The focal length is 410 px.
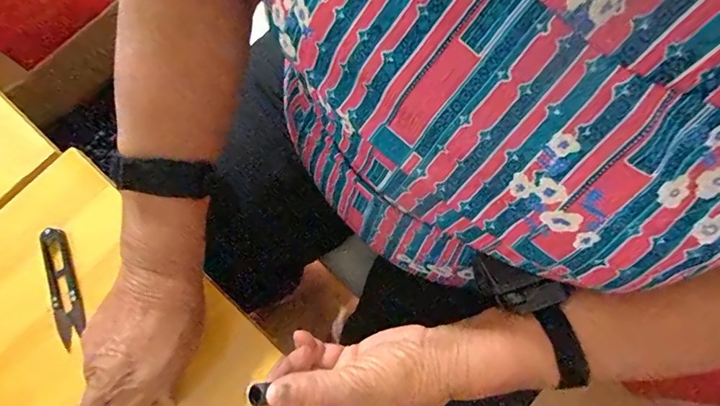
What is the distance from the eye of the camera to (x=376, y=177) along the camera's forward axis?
27.7 cm

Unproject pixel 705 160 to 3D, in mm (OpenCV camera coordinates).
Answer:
(135, -17, 159)

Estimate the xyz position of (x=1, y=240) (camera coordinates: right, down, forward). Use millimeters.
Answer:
(-316, 33, 359)

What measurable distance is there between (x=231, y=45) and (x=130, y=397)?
0.24 metres

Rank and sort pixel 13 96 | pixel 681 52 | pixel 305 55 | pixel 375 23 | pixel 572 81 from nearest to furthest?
pixel 681 52, pixel 572 81, pixel 375 23, pixel 305 55, pixel 13 96

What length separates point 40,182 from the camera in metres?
0.37

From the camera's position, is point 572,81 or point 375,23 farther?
point 375,23

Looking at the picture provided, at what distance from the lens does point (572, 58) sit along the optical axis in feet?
0.52

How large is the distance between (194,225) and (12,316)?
0.20m

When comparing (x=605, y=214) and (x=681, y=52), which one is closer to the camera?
(x=681, y=52)

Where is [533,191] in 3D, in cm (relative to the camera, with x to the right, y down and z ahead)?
(8.2, -0.6, 19.2)

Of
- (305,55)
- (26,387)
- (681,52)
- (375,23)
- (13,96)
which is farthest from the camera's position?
(13,96)

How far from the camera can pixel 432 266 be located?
32.3 cm

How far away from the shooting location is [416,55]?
0.624 feet

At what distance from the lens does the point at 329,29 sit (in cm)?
20.3

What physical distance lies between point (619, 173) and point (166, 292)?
0.28 m

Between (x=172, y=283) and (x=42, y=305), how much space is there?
0.509 ft

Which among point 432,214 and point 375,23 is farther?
point 432,214

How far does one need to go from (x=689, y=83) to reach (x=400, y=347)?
21.4 centimetres

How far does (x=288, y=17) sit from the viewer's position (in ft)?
0.71

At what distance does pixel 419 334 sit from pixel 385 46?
19.8 cm

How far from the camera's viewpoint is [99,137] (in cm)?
74.6

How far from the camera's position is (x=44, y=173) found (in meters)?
0.37
